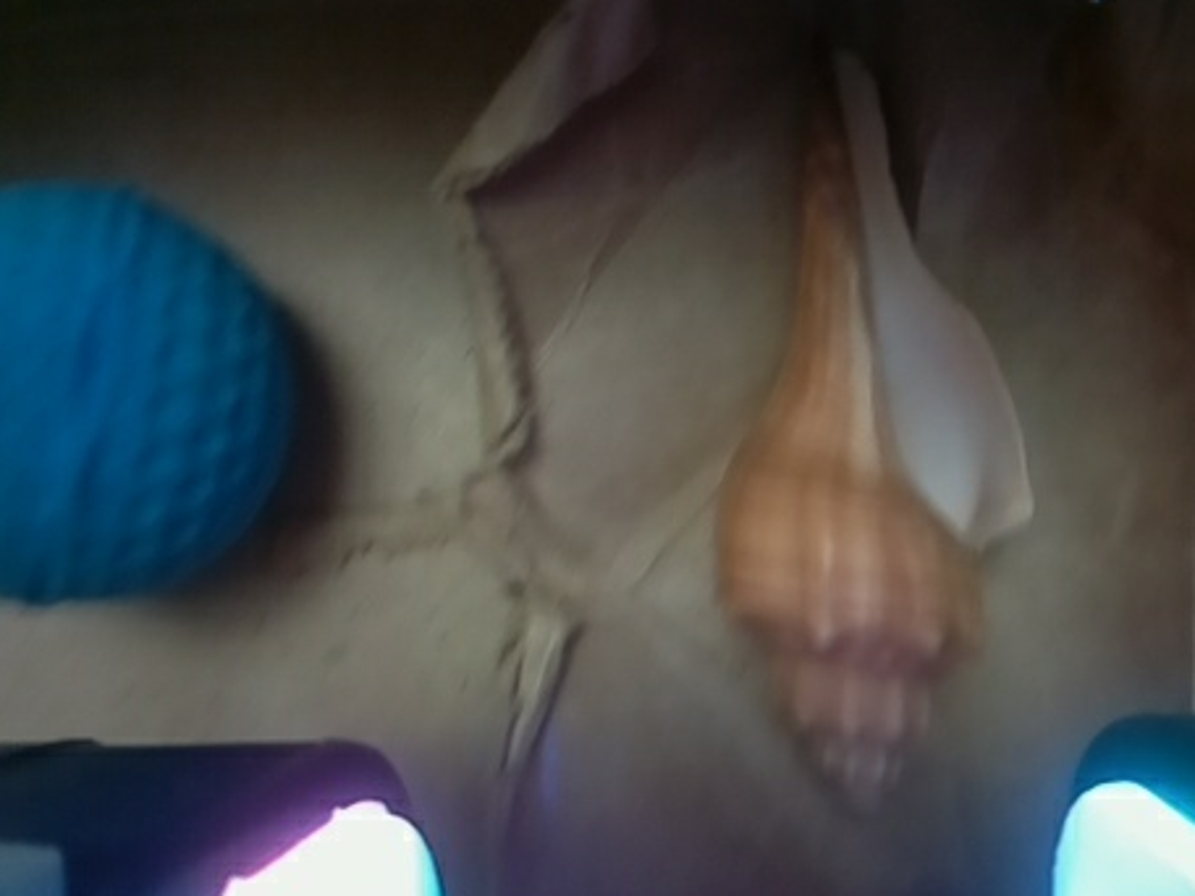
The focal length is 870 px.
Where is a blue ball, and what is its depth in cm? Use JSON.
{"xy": [93, 389], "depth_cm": 7.0}
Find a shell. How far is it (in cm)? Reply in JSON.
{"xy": [845, 567], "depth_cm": 8.7}
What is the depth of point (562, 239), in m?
0.10
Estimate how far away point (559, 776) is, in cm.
10.5
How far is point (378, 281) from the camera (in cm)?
10.5
